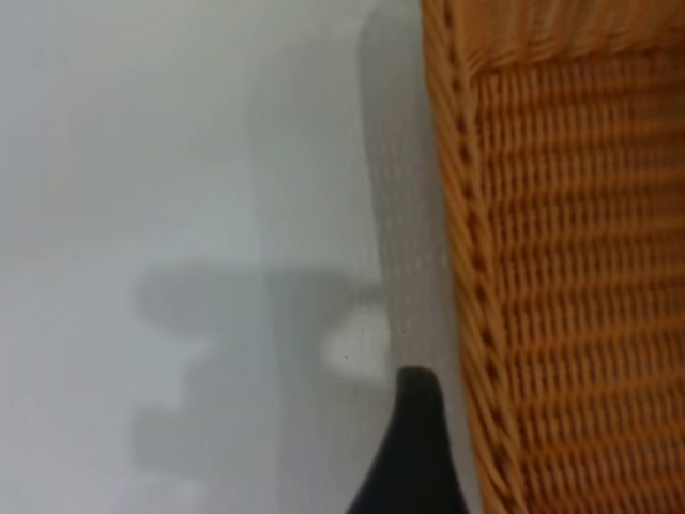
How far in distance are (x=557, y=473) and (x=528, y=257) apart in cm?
10.0

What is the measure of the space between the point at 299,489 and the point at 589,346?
152 millimetres

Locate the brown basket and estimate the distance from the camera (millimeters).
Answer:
(566,269), 312 millimeters

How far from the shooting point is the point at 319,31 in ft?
1.118

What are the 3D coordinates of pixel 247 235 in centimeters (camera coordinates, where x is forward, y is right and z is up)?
(32.3, -5.0, 1.5)

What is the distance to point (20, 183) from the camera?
31.3cm

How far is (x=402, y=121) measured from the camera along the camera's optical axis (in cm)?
34.0

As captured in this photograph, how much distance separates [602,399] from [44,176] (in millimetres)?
283

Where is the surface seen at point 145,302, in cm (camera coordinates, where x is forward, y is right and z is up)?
(31.3, -9.7, -1.8)

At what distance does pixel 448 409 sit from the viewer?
0.324m

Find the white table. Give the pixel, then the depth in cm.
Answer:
(161, 214), 31.9 cm

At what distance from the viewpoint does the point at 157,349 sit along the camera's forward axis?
0.310 meters

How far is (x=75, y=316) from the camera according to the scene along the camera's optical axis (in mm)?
308

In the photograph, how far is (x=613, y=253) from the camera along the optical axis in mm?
315

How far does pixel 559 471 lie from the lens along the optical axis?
11.86 inches

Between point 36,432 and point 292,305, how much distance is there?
0.420 ft
